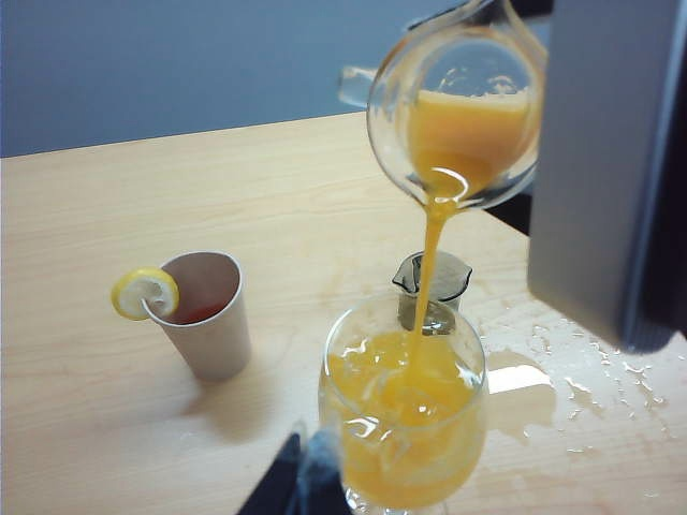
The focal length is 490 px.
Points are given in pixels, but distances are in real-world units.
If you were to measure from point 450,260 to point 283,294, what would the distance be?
167mm

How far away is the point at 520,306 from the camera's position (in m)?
0.463

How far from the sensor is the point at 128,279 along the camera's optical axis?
35.9 centimetres

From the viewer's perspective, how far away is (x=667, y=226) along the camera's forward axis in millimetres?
75

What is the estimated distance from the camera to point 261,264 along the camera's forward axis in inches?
20.28

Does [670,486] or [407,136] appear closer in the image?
[407,136]

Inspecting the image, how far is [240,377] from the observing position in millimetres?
421

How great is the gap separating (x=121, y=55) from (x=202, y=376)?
445mm

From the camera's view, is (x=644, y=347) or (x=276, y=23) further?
(x=276, y=23)

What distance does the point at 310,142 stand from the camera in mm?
679

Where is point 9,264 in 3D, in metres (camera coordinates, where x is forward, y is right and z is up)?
(0.529, -0.371, -0.006)

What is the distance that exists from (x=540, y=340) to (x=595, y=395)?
0.061 meters

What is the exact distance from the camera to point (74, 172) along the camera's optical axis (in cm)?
64.6

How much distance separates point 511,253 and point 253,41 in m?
0.425

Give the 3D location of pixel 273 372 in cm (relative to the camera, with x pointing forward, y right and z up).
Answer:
(42.2, -6.9, -9.9)

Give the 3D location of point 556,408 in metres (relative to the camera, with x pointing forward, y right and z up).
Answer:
(0.390, 0.162, -0.119)

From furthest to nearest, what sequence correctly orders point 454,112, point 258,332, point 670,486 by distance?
point 258,332
point 670,486
point 454,112

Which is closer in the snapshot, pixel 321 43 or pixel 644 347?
pixel 644 347

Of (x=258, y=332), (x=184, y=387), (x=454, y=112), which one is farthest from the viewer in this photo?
(x=258, y=332)

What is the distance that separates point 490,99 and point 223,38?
1.856ft

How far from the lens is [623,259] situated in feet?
0.256

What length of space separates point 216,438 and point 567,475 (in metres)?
0.264

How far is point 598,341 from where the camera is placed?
1.418 ft
